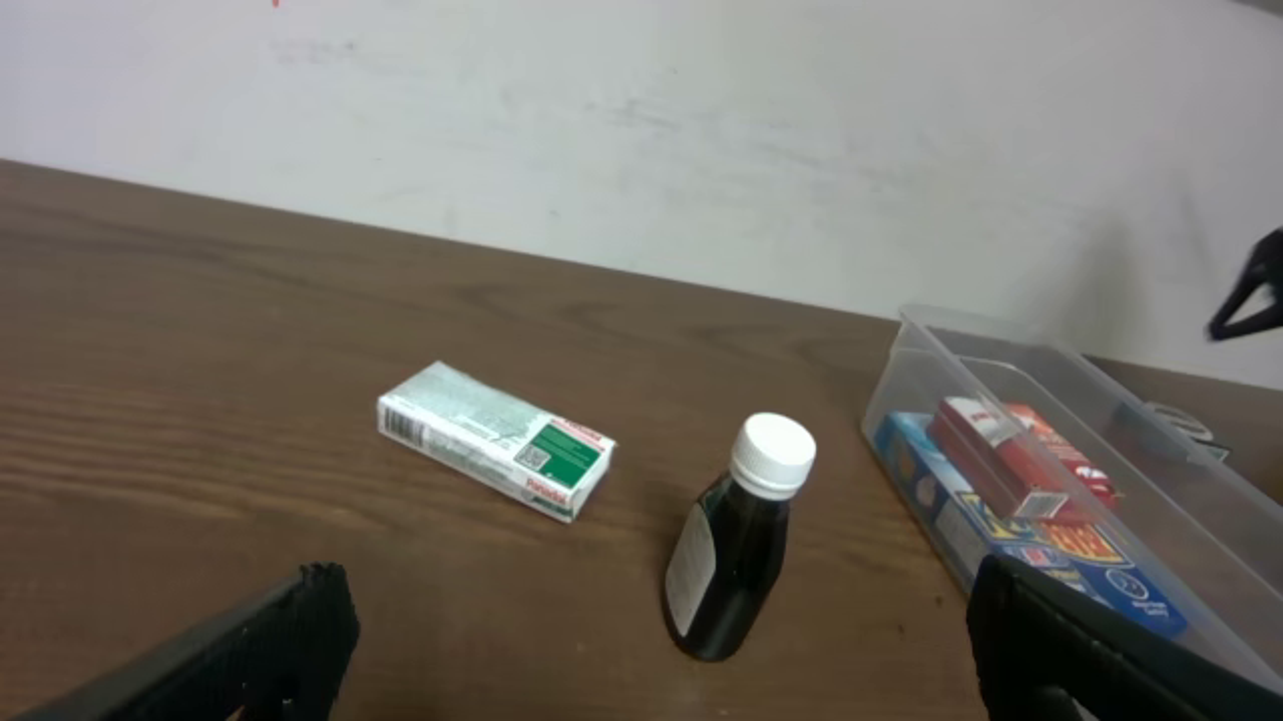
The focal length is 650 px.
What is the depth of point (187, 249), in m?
0.476
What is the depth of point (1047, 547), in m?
0.338
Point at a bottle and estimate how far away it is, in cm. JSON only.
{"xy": [728, 553], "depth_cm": 26.1}
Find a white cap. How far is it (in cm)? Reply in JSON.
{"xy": [772, 453], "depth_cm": 24.3}
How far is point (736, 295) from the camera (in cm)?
64.9
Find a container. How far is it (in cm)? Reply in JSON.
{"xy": [1191, 521], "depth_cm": 35.4}
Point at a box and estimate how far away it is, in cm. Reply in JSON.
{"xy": [514, 447], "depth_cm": 33.5}
